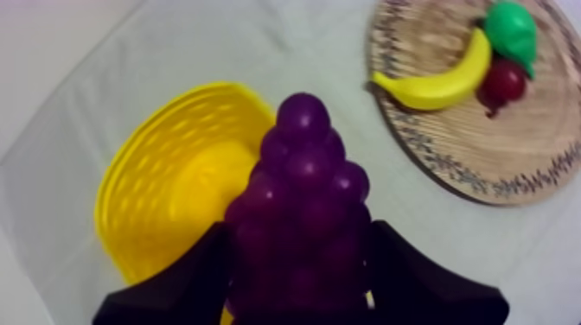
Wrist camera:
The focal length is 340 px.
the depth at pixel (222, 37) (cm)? 39.1 cm
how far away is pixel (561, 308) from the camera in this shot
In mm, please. 293 mm
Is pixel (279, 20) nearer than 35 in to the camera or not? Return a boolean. true
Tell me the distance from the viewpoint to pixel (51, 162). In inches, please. 16.1 in
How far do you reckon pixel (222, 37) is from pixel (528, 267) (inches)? 18.5 in
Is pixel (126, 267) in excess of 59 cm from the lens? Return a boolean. false
